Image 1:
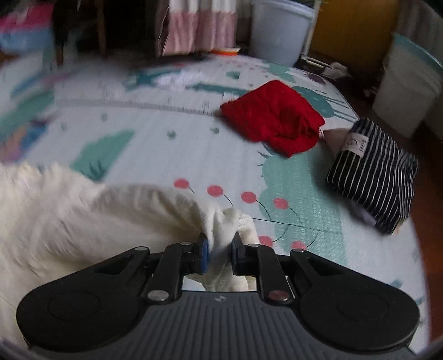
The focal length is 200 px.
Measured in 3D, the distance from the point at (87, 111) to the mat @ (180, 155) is 0.310 m.
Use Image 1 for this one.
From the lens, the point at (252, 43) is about 0.872 m away.
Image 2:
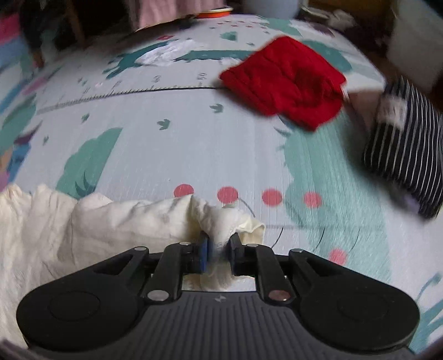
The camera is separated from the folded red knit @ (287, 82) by 0.274 m.
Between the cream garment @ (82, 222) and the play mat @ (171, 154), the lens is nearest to the cream garment.
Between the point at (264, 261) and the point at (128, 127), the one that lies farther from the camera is the point at (128, 127).
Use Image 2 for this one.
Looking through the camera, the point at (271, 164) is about 0.254 m away.
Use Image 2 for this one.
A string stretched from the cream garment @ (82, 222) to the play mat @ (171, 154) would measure 0.144 m.
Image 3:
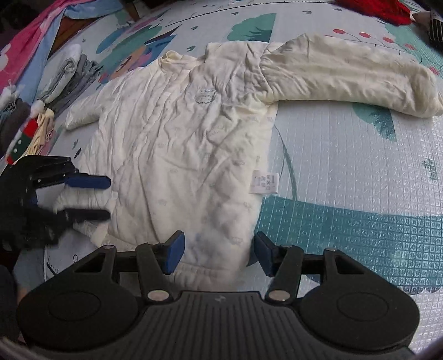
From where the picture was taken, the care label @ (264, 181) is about 0.180 m away.
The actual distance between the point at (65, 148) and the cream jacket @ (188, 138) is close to 0.378 m.
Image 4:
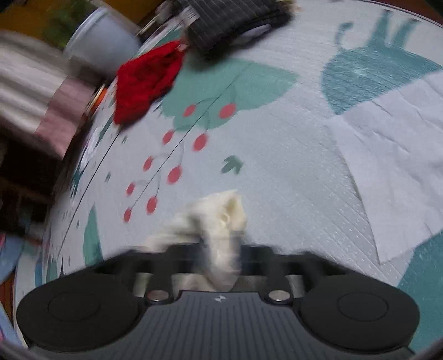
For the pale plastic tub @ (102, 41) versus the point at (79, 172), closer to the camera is the point at (79, 172).
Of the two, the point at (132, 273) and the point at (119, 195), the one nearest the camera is the point at (132, 273).
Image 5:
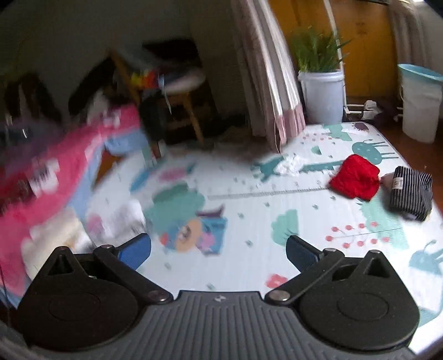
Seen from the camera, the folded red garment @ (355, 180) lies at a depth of 0.683 m.
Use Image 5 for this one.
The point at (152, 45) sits 1.609 m from the camera.
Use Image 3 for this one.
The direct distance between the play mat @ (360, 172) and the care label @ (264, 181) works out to 0.090 m.
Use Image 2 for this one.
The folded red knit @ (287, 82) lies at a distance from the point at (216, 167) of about 0.174 m.
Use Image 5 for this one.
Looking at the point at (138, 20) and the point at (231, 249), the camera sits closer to the point at (231, 249).
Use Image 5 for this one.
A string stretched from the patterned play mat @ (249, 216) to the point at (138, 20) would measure 2.095 m.
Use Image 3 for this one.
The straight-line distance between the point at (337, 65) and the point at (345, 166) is 0.116 m.
